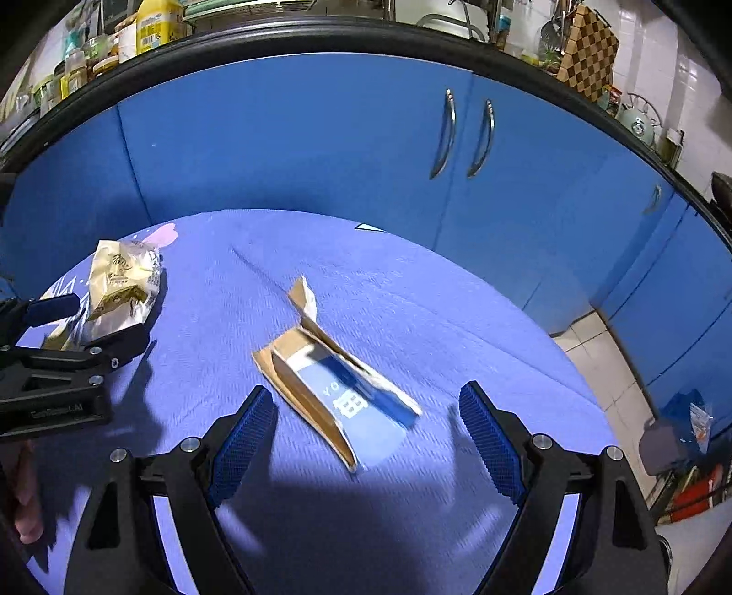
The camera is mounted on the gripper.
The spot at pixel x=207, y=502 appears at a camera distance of 5.0 centimetres.
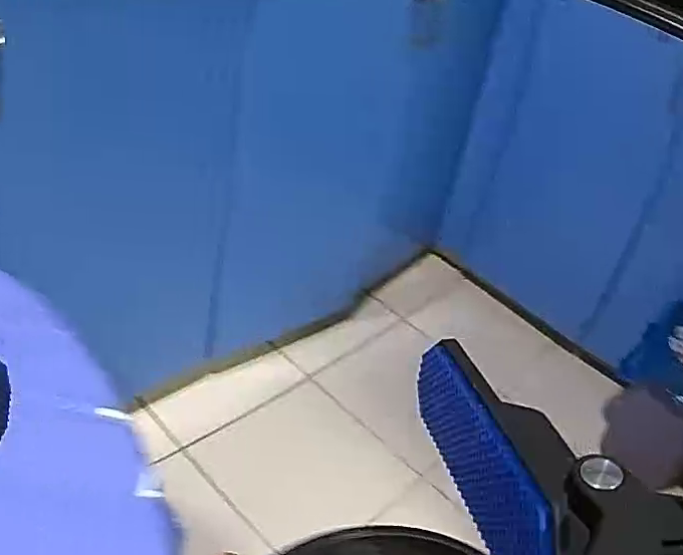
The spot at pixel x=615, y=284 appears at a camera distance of 125.5 centimetres.
